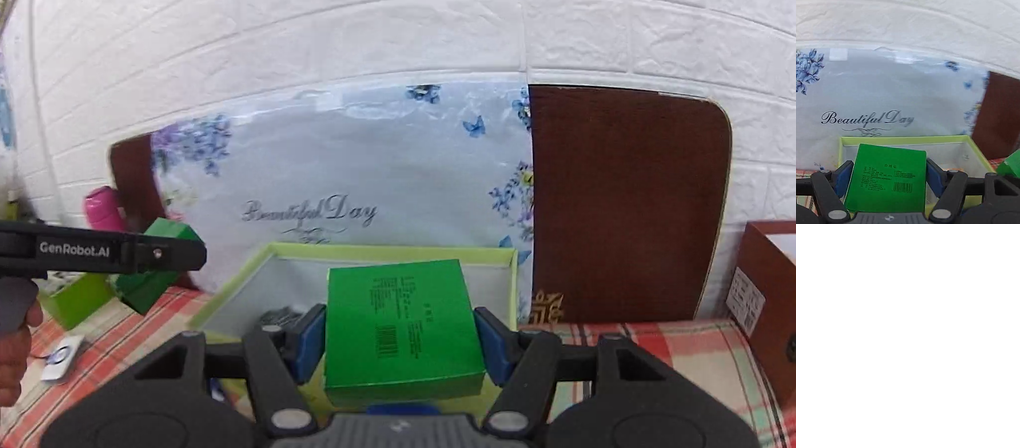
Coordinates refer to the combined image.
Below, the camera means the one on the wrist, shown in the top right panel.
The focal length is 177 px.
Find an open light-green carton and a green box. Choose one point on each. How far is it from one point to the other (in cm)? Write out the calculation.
Open light-green carton: at (960, 151), depth ≈ 38.6 cm
Green box: at (889, 180), depth ≈ 12.7 cm
Offset in the image plane ≈ 17.1 cm
Depth offset = 38.6 − 12.7 = 25.9 cm
Total distance = √(offset in the image plane² + depth offset²) = √(17.1² + 25.9²) = 31.0 cm
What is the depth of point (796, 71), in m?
0.251
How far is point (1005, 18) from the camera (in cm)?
27.3
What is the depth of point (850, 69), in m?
0.269
